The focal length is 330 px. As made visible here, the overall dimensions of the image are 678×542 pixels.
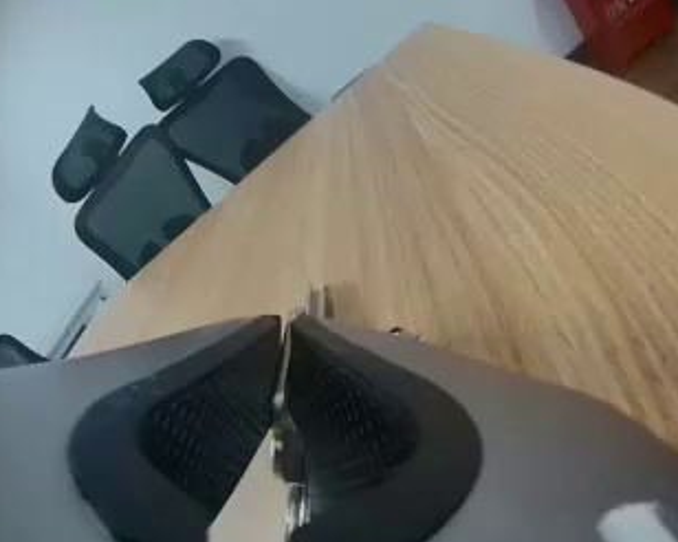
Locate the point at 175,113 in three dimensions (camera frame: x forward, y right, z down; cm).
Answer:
(84.2, -49.8, -45.5)

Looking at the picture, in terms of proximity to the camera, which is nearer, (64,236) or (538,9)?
(538,9)

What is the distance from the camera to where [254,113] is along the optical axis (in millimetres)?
942

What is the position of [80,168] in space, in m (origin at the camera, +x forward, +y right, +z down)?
(0.686, -0.678, -0.227)

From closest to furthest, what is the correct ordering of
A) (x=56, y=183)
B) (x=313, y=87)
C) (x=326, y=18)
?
(x=56, y=183)
(x=326, y=18)
(x=313, y=87)

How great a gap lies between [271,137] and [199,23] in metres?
0.452

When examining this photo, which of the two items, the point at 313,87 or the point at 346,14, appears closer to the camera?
the point at 346,14

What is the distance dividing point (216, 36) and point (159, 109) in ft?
1.001

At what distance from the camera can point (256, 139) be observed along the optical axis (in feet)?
3.144

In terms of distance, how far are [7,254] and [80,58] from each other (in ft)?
5.071

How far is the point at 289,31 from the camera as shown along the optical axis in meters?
0.825

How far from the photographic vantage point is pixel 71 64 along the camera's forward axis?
2.681ft

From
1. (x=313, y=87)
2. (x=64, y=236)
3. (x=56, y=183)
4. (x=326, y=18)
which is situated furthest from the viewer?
(x=64, y=236)

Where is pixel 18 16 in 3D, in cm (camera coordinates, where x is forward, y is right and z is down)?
(63.8, -120.5, -85.1)

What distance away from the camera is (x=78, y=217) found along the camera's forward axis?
0.755 meters

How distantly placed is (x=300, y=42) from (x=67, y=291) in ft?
6.635

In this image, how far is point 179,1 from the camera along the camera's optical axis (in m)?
0.717

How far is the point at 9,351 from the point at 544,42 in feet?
7.688

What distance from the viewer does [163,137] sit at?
74.9cm

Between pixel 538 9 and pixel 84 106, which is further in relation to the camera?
pixel 84 106

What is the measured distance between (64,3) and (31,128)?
2.013 ft

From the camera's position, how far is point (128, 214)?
0.799 meters

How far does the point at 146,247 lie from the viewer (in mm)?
852
